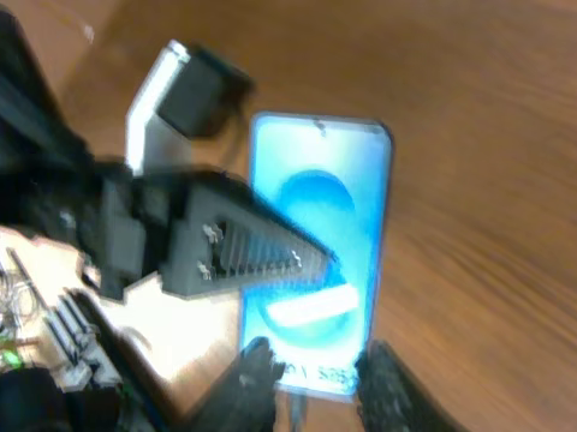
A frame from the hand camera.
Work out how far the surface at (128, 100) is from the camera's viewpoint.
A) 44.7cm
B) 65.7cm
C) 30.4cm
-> B
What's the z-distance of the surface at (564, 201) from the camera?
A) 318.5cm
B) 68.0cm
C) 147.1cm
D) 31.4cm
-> D
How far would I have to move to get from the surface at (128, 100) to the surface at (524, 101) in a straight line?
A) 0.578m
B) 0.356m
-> A
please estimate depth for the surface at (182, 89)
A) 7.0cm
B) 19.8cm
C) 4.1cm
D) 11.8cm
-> B
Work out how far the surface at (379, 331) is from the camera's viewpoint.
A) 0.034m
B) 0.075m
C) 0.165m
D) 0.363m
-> D
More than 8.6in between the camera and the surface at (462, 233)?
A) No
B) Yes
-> B
